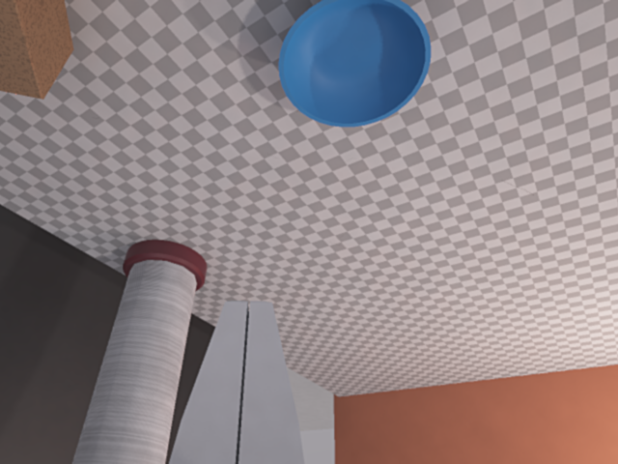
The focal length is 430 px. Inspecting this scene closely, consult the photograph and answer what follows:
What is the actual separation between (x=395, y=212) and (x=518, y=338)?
34.8 centimetres

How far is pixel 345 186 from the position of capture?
1.206 feet

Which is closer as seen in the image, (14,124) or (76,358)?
(14,124)

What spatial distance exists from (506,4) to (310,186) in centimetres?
18.4

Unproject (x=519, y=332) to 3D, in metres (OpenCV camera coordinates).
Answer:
(0.281, 0.134, 0.599)

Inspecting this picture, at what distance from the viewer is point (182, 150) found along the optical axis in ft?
1.098

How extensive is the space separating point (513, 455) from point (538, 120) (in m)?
0.585

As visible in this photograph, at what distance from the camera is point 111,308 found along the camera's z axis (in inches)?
25.22

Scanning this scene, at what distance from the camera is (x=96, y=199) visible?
38.5 cm

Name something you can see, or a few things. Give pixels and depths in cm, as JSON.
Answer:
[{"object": "bowl", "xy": [354, 61], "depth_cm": 26.9}]

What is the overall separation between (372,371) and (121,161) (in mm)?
567

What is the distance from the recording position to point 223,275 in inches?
19.45

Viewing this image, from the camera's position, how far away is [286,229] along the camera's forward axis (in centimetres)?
41.9

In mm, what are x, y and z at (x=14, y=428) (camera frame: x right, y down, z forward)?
(-347, 232, 478)

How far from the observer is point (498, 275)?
0.482 m

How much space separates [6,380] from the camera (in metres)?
0.485

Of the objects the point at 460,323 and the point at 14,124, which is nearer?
the point at 14,124
